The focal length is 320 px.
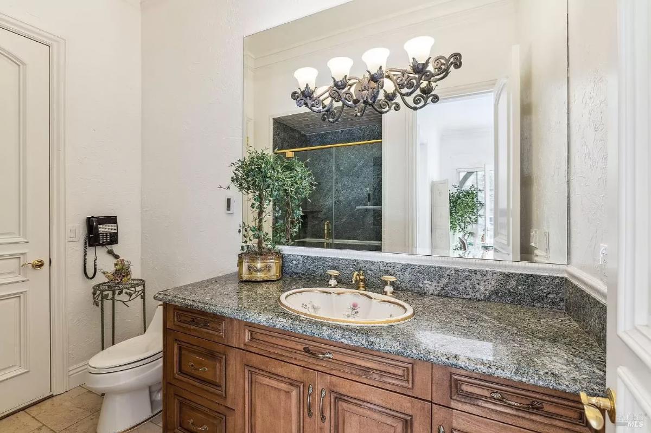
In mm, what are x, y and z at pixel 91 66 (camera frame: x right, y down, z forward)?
(-1656, -1061, 2258)

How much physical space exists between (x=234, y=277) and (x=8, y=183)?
1.47m

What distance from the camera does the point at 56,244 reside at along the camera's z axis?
2.08 m

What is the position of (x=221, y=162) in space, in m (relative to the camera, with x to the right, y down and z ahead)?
(-0.69, -0.36, 2.12)

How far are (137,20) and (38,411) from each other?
281cm

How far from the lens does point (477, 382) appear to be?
85 centimetres

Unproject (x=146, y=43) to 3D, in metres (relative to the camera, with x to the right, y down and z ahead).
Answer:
(-1.41, -1.37, 2.51)

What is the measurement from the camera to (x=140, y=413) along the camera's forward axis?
5.97 ft

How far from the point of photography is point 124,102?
8.03ft

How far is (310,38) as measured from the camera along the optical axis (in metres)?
1.79

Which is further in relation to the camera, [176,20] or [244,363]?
[176,20]

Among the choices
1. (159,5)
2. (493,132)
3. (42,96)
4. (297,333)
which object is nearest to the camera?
(297,333)

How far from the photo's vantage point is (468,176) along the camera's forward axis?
54.5 inches

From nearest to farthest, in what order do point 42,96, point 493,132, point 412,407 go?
1. point 412,407
2. point 493,132
3. point 42,96

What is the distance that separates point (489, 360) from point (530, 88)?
3.56ft

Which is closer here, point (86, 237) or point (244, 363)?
point (244, 363)

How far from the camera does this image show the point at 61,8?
210 centimetres

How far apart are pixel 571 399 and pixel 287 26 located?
6.75 feet

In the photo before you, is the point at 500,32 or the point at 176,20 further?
the point at 176,20

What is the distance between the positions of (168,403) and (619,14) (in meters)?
1.98

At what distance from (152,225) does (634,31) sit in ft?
8.89

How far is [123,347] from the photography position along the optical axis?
1.86m

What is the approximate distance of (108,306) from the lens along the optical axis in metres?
2.37
